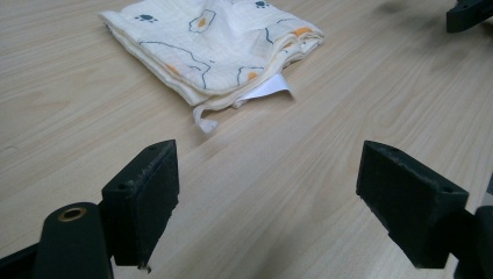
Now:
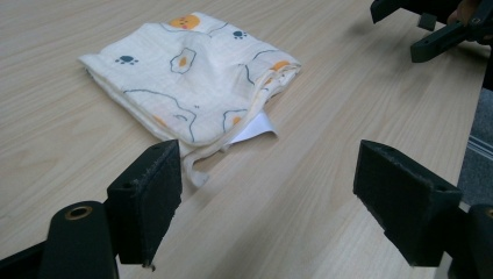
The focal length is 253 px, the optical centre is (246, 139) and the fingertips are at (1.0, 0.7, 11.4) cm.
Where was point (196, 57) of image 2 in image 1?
[216, 17]
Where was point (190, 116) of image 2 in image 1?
[203, 67]
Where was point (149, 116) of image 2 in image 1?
[162, 65]
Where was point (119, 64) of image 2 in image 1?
[138, 21]
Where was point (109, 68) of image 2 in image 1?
[128, 22]
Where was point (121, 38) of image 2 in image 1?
[143, 0]
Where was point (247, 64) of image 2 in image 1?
[267, 27]
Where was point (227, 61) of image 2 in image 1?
[247, 26]
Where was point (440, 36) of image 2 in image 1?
[481, 0]
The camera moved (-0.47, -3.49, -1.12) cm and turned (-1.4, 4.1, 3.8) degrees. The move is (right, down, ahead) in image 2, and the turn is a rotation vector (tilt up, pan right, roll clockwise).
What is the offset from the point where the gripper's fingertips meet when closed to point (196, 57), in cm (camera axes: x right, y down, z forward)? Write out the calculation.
In image 1: (216, 17)
Lens distortion: small
With the camera's turn undone = (216, 17) rotated by (1.4, -4.1, -3.8) degrees = (189, 11)
Parallax in y = 11 - 57 = -46 px
Pixels from centre = 11 - 139 = -128 px
Depth = (focal length * move down - pixels from centre * move ahead) / parallax = (253 * (-3.49) - (-128) * (-1.12)) / (-46) = (-882.97 - 143.36) / (-46) = -1026.33 / (-46) = 22.3 cm
Right of the camera = (x - centre x) * depth / focal length = (196 - 246) * 22.3 / 253 = -4.4 cm
Down from the camera = (y - centre y) * depth / focal length = (57 - 139) * 22.3 / 253 = -7.2 cm
From the fingertips = (right, down, depth) - fingertips = (-4.4, -7.2, 22.3) - (1.0, 0.7, 11.4) = (-5.4, -7.9, 10.9) cm
Between the fingers? no
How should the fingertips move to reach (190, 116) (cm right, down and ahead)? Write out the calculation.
In image 1: (203, 67)
Lens distortion: small
With the camera's turn undone = (203, 67) rotated by (1.4, -4.1, -3.8) degrees = (179, 63)
Parallax in y = 63 - 116 = -53 px
Pixels from centre = 63 - 139 = -76 px
Depth = (focal length * move down - pixels from centre * move ahead) / parallax = (253 * (-3.49) - (-76) * (-1.12)) / (-53) = (-882.97 - 85.12) / (-53) = -968.09 / (-53) = 18.3 cm
Right of the camera = (x - centre x) * depth / focal length = (190 - 246) * 18.3 / 253 = -4.1 cm
Down from the camera = (y - centre y) * depth / focal length = (116 - 139) * 18.3 / 253 = -1.7 cm
From the fingertips = (right, down, depth) - fingertips = (-4.1, -1.7, 18.3) - (1.0, 0.7, 11.4) = (-5.1, -2.4, 6.9) cm
Between the fingers? no
